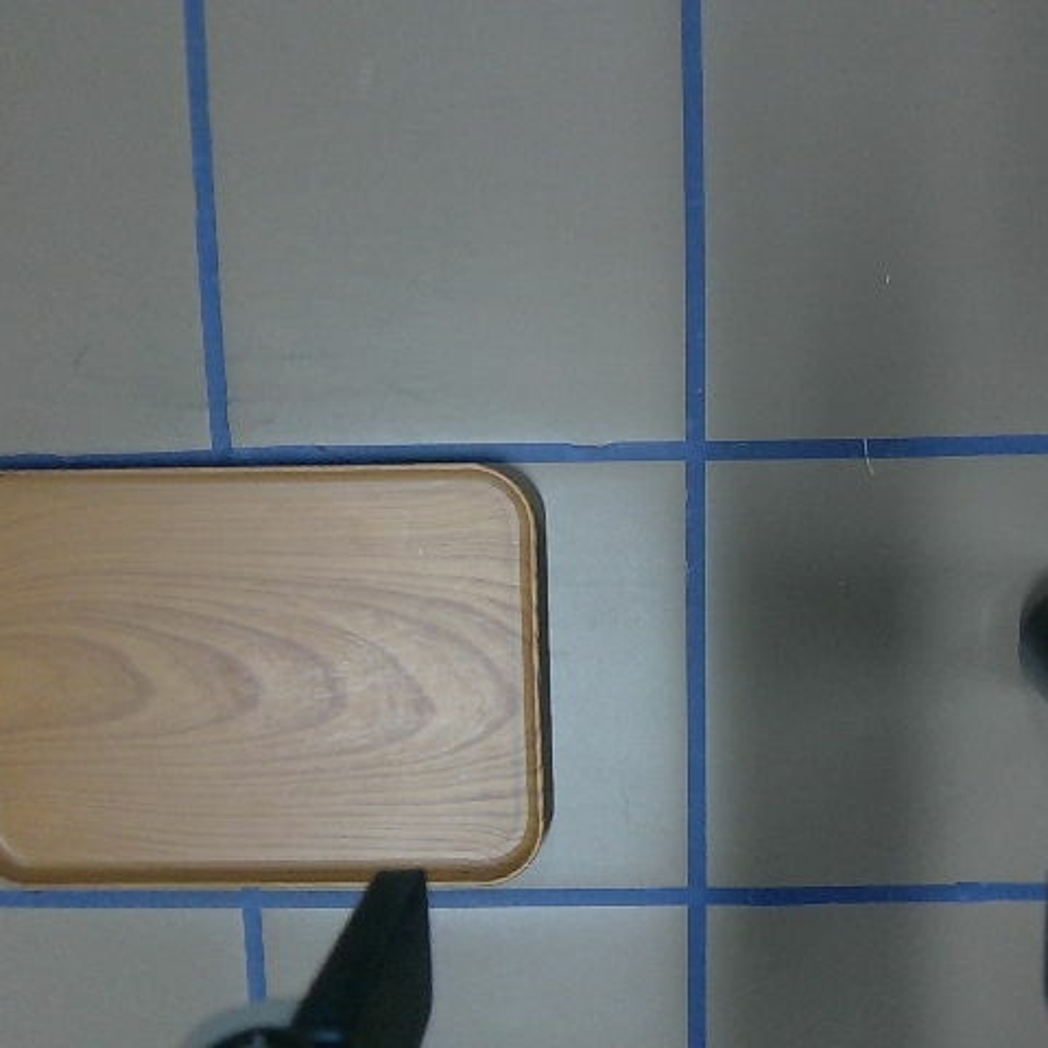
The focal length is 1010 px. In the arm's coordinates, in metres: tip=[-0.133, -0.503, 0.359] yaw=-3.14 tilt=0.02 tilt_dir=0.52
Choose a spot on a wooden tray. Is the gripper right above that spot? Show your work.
Wooden tray: at (232, 675)
Going straight down, the gripper lands at: (689, 555)
Offset right in the picture ~ -0.242 m
Offset up in the picture ~ -0.063 m
Picture right, in the arm's axes = (cos(yaw), sin(yaw)) = (cos(-3.14), sin(-3.14)) = (-1.000, -0.002)
Picture up, in the arm's axes = (-sin(yaw), cos(yaw)) = (0.002, -1.000)
Move = offset right * picture right + offset up * picture up = -0.242 * (-1.000, -0.002) + (-0.063) * (0.002, -1.000) = (0.242, 0.063) m
New position = tip + move = (-0.133, -0.503) + (0.242, 0.063) = (0.109, -0.440) m
Length of the move = sqrt(0.242**2 + 0.063**2) = 0.250 m
Lined up (within 0.02 m)? 0.250 >= 0.02, so no
